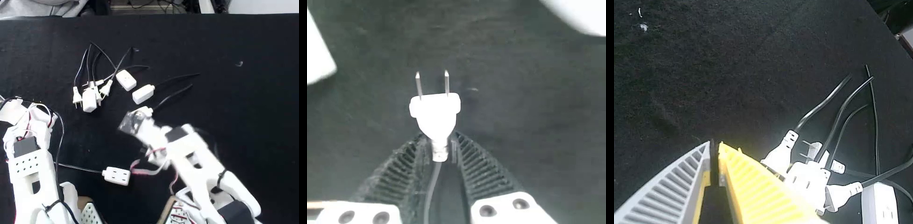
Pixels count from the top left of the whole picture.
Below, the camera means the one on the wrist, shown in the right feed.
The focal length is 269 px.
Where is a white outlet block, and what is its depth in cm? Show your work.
Location: (880, 209)
Edge pixels: (862, 211), (897, 209)
Size in pixels = √((897 - 862)² + (211 - 209)²) = 35 px
Physical size ≈ 3.3 cm
Distance from the camera = focal length × physical size / size in pixels = 269 × 3.3 / 35 = 25.4 cm
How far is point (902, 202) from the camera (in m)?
0.290
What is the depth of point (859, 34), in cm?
32.2
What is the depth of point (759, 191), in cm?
10.1
